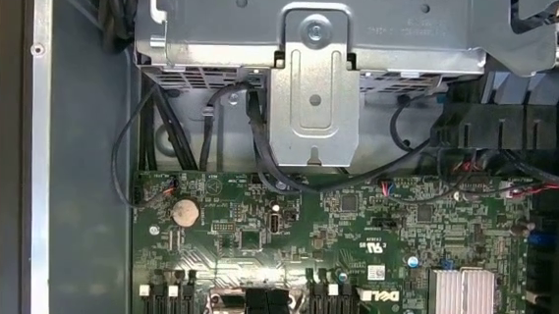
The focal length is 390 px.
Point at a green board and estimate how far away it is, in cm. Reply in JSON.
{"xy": [353, 233], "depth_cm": 29.5}
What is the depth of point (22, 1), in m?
0.139
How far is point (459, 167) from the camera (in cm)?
29.0
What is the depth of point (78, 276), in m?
0.181
